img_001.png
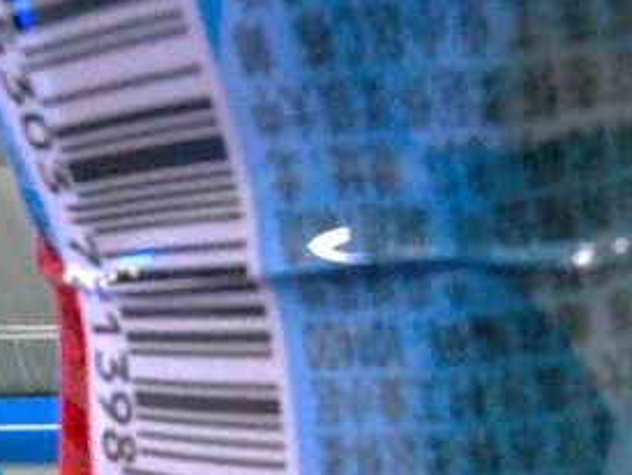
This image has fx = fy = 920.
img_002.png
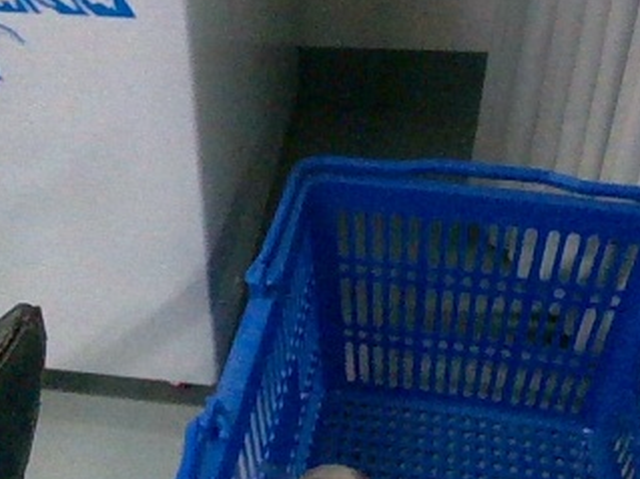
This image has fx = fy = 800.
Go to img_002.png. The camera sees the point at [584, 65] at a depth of 77.1cm.
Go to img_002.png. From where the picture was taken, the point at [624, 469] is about 65.5cm away.
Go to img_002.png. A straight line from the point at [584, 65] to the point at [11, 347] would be 76.4cm long.
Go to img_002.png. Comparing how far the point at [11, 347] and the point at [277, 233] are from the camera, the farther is the point at [277, 233].
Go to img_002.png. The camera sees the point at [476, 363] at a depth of 71.6cm.
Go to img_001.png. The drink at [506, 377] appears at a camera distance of 5.8cm.
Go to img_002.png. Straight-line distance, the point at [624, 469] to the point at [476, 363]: 14.1cm.
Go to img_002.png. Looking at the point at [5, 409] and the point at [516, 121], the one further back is the point at [516, 121].
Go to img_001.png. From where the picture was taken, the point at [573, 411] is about 5.8cm away.
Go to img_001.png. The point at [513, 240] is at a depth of 5.8cm.
